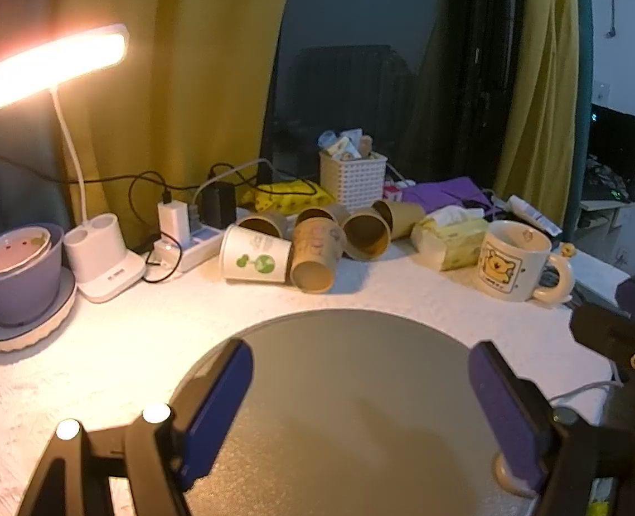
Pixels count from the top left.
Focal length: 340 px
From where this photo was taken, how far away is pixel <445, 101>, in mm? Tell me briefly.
Close to 1088 millimetres.

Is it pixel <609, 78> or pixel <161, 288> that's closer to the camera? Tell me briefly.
Pixel <161, 288>, by the look of it.

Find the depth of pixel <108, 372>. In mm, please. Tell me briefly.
Close to 283 millimetres.

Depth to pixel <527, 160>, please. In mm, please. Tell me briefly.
About 982 millimetres from the camera.

